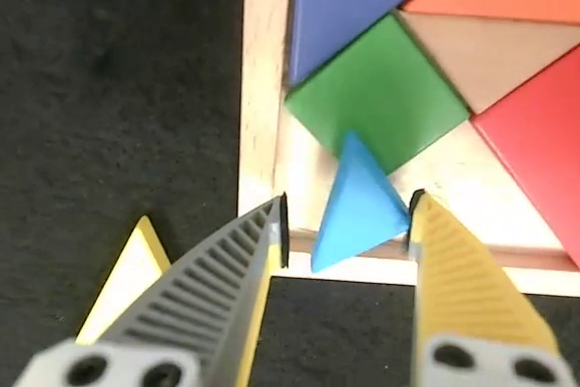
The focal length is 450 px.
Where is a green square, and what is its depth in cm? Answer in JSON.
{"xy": [380, 96], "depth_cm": 11.7}
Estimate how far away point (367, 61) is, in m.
0.11
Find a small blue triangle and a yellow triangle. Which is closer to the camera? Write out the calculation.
Small blue triangle: at (358, 198), depth: about 11.6 cm
Yellow triangle: at (122, 285), depth: about 15.6 cm
Compare the depths: 11.6 < 15.6
Closer: small blue triangle
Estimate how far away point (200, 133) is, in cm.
13.3
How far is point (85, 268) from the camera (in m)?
0.16
